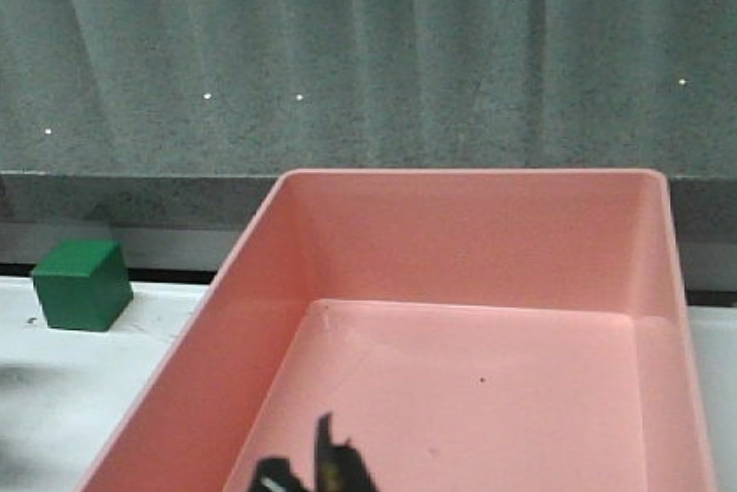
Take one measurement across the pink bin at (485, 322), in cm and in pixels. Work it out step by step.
Real size ≈ 24.0 cm
Edges: (165, 362), (709, 460)
Size in the image = √((709 - 165)² + (460 - 362)²) = 553 px
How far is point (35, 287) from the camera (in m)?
0.626
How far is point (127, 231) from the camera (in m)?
0.660
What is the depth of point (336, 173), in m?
0.568
